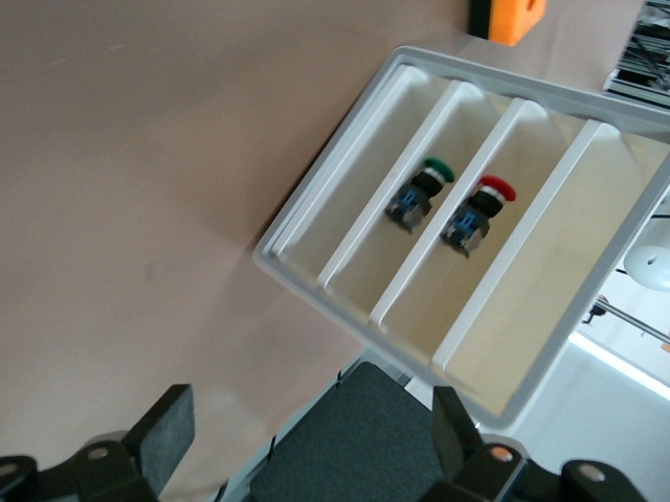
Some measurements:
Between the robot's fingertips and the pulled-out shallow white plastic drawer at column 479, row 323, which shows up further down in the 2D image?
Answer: the robot's fingertips
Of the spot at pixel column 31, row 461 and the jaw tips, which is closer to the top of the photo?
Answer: the jaw tips
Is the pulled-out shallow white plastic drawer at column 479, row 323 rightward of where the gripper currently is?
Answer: yes
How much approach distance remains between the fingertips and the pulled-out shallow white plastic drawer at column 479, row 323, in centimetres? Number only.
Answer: 17.1
